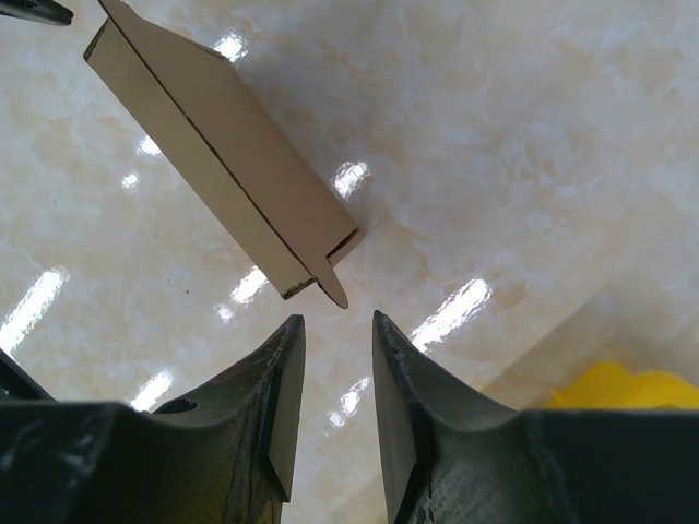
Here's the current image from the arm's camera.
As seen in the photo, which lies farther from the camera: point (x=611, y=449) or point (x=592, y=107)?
Point (x=592, y=107).
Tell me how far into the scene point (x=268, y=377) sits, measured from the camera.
Approx. 90 mm.
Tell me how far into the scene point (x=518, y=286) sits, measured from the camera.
Approx. 250 mm.
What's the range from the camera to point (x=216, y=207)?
Approx. 172 mm.
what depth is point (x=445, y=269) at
Approx. 253 mm.
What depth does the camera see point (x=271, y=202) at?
Approx. 176 mm.
